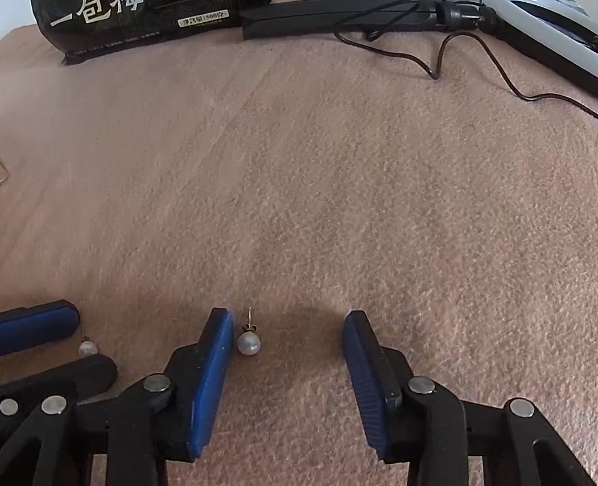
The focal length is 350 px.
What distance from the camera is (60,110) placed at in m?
0.225

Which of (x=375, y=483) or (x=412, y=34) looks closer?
(x=375, y=483)

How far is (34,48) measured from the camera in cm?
33.3

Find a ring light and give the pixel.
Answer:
(581,40)

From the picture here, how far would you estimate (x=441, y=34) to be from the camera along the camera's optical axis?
0.242 m

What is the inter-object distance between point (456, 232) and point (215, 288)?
0.105 metres

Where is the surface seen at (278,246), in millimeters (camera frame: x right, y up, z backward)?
(-8, -1, -145)

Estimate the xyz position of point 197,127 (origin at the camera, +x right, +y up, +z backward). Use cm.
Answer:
(-5.9, 6.7, -19.0)

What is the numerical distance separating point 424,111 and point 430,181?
0.185 feet

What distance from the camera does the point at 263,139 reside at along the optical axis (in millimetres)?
181

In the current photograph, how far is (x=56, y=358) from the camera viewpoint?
120 millimetres

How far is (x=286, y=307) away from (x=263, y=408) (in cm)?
3.9

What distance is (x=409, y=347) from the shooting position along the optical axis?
4.64 inches

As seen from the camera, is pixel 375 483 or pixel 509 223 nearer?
pixel 375 483

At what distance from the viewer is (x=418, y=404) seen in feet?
0.239

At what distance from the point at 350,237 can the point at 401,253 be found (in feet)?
0.073

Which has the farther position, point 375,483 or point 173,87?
point 173,87

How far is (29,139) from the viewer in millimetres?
210
